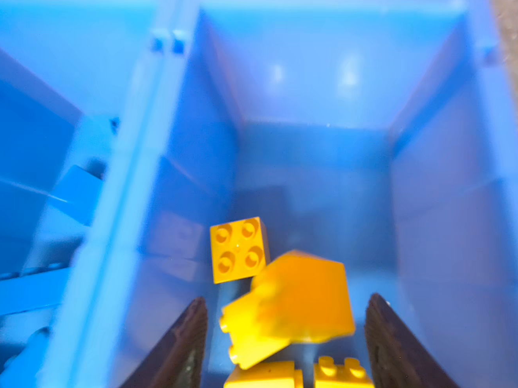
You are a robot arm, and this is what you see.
**Question:** Tell me how far into the scene the yellow lego at 239,238 sits, measured from the camera.
**Answer:** 16.3 cm.

**Question:** Should you shift left or right to be lined up with the yellow lego at 239,238?
**Answer:** Left.

**Question:** Give the fingertip-relative position of the yellow brick at 270,382, gripper frame.
**Answer:** Left: 0.8 cm / down: 7.6 cm / forward: 1.7 cm.

